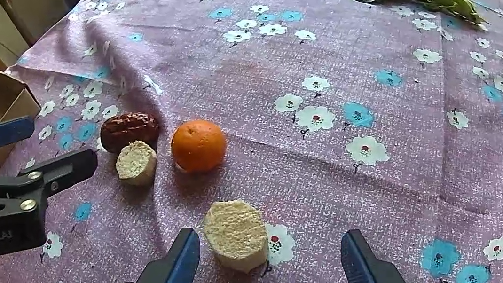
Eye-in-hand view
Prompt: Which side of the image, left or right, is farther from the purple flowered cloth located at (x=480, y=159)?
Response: left

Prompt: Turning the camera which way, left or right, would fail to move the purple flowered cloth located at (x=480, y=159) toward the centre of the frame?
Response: left

